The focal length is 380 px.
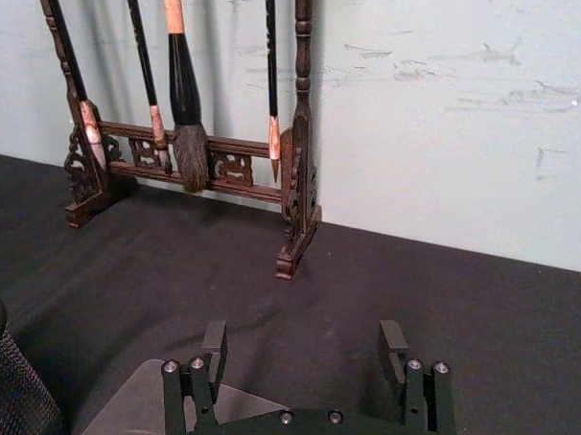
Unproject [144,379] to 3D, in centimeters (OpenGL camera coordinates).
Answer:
(-10.0, -11.2, -25.7)

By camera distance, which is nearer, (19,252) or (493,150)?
(493,150)

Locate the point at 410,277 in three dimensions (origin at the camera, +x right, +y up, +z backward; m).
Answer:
(0.107, -0.053, -0.337)

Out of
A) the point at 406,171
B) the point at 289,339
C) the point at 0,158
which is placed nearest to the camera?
the point at 289,339

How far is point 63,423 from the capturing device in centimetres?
22.8

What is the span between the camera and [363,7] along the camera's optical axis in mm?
294

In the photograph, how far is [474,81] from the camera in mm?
291

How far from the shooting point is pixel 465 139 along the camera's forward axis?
0.316 metres

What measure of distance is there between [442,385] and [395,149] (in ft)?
0.816

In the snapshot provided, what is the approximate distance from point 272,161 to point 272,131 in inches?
1.08

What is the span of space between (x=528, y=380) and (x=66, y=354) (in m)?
0.325

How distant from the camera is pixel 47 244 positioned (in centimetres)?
39.2

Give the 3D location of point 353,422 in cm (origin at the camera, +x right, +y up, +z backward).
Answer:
(1.7, -5.6, -10.4)

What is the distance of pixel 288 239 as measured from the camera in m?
0.337

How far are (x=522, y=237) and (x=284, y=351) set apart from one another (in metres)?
0.236

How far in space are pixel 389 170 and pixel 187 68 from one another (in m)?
0.200

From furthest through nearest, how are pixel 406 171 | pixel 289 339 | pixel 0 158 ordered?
pixel 0 158 > pixel 406 171 > pixel 289 339

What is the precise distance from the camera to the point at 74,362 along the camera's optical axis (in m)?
0.270

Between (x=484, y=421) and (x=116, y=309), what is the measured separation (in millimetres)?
280

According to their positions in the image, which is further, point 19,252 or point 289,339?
point 19,252

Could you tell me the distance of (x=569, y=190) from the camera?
305 millimetres

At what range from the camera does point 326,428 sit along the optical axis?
102 millimetres

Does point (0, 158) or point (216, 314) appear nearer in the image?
point (216, 314)
